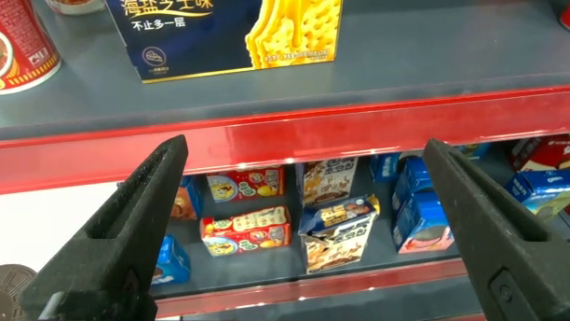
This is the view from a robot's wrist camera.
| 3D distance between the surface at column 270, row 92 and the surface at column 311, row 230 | 257 millimetres |
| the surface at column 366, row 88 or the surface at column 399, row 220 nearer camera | The surface at column 366, row 88 |
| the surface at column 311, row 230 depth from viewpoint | 436 millimetres |
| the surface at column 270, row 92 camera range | 234 millimetres |
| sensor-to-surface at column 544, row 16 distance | 304 millimetres |
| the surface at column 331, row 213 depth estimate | 453 millimetres |
